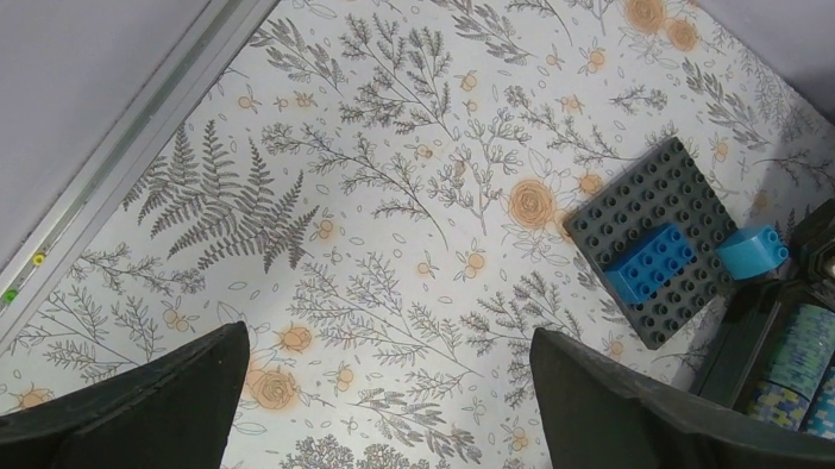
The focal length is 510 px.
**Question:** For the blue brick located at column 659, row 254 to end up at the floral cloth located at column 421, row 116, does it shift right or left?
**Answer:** left

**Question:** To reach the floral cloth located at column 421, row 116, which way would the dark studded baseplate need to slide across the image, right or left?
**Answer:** left

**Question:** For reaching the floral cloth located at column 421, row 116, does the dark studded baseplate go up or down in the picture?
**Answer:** up

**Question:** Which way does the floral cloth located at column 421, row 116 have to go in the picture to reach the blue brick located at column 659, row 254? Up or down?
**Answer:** down

